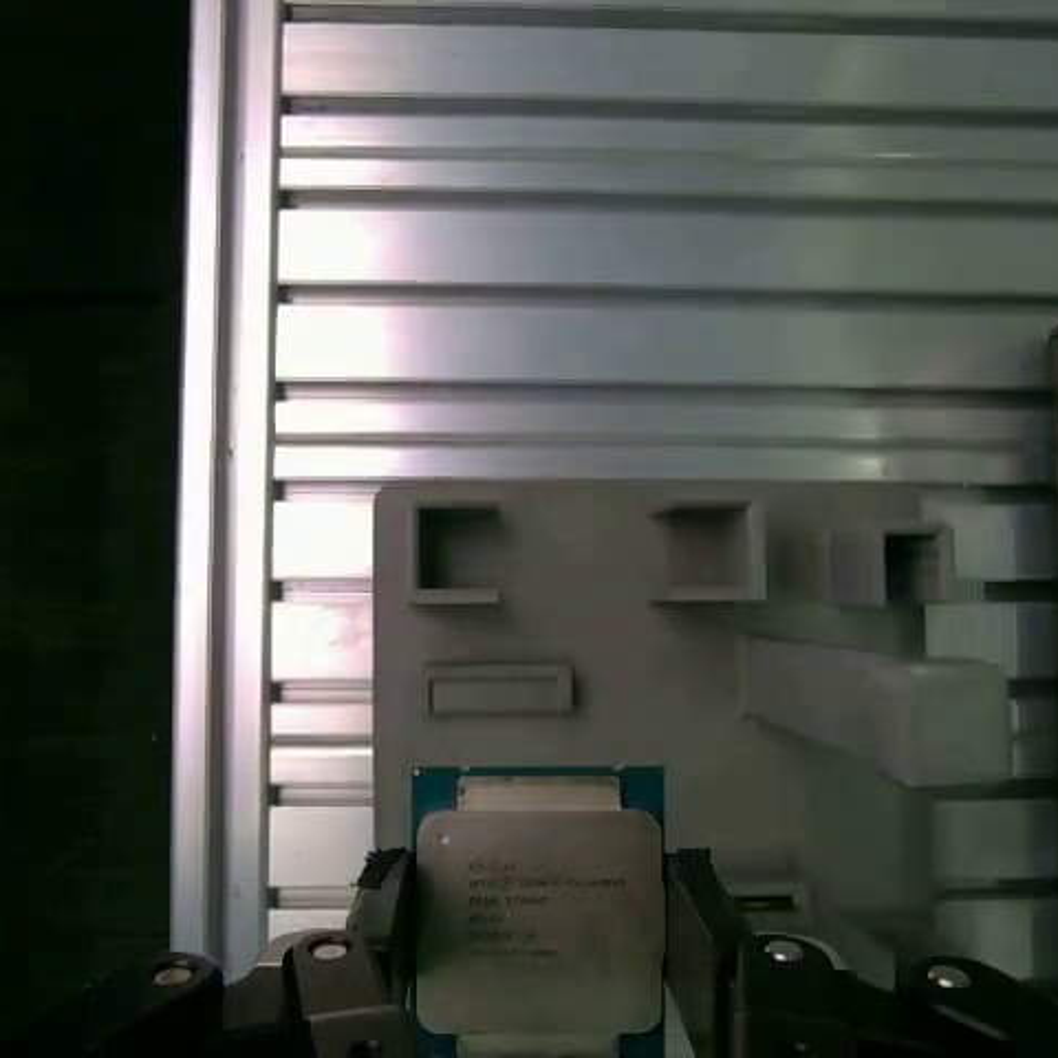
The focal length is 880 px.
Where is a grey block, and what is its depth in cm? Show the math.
Pixel: (931, 721)
Edges: (870, 763), (882, 656)
Apparent span = sqrt((882 - 870)**2 + (763 - 656)**2) = 108 px
True span ~ 2.7 cm
Depth = focal length * true span / apparent span = 880 * 2.7 / 108 = 22.0 cm
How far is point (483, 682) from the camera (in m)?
0.328
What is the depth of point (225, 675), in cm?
34.5
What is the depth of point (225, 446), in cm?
34.9
